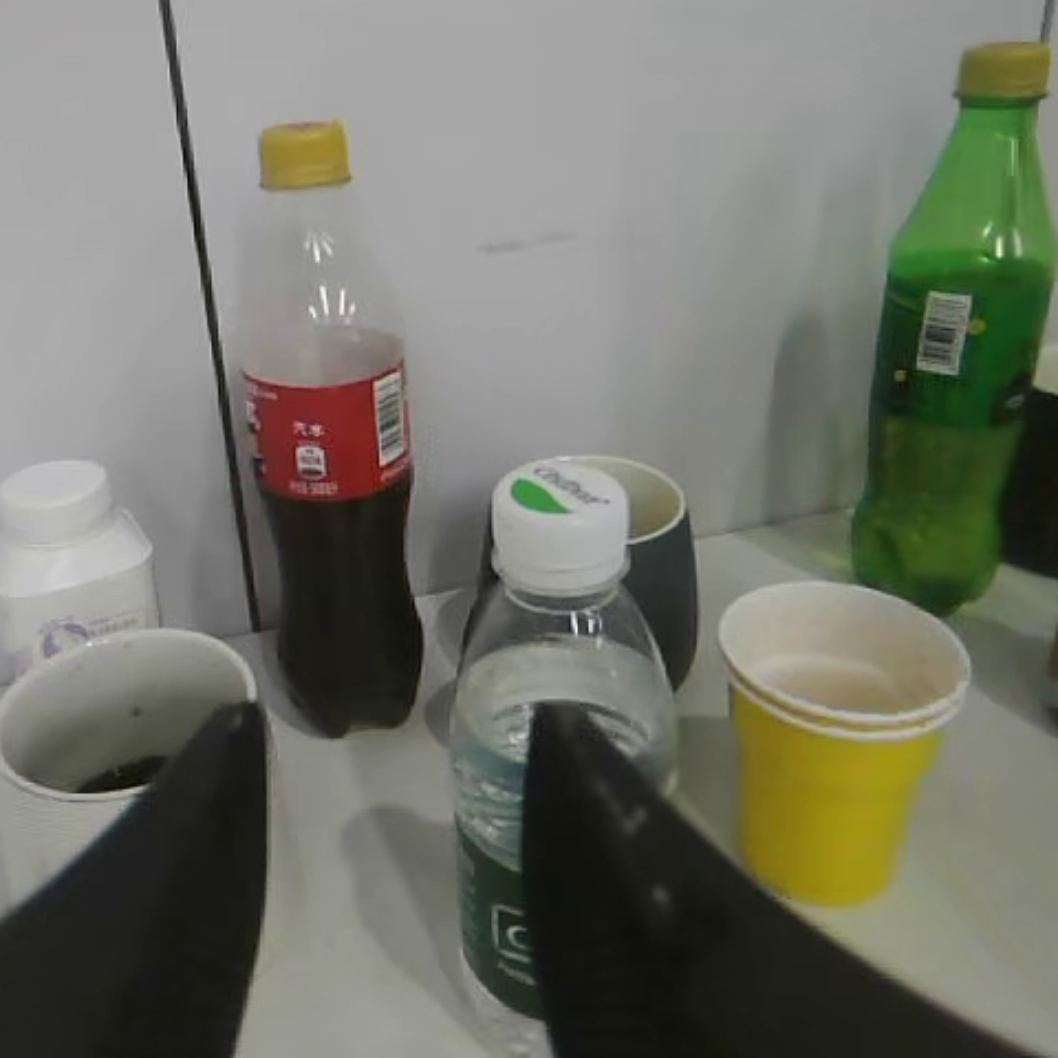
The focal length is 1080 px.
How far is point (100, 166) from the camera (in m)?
0.418
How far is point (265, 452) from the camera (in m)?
0.395
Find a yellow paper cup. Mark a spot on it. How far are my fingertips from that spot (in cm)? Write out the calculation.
Where the fingertips would meet: pixel (388, 775), depth ≈ 12.0 cm
Yellow paper cup: pixel (849, 682), depth ≈ 36.5 cm
Forward = object depth - fingertip depth = 36.5 - 12.0 = 24.5 cm
Right of the fingertips ≈ 15.8 cm
Down from the fingertips ≈ 3.2 cm
Total distance = √(forward² + right² + down²) = √(24.5² + 15.8² + 3.2²) = 29.3 cm
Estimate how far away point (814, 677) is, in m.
0.370
